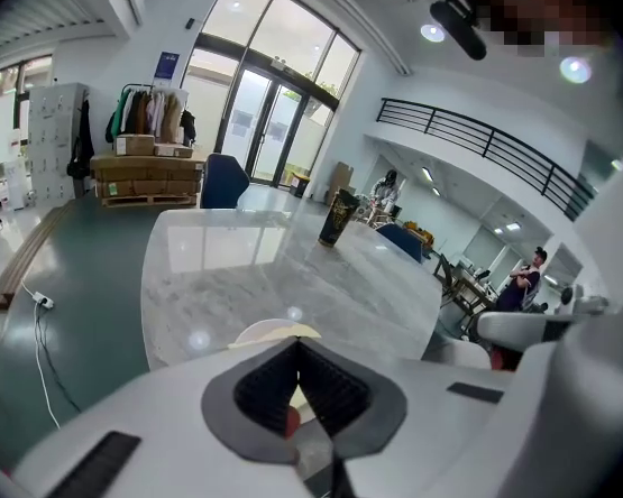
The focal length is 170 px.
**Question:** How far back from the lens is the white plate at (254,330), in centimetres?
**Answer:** Its depth is about 23.1 centimetres.

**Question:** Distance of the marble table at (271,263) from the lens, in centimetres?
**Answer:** Maybe 39.3 centimetres.

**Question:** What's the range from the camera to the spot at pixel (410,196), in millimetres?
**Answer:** I'd say 6582 millimetres.

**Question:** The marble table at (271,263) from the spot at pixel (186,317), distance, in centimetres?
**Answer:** It comes to 22.2 centimetres.

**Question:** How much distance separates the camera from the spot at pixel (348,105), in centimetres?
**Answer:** The depth is 347.4 centimetres.

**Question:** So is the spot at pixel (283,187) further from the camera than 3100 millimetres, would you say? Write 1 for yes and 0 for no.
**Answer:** 1

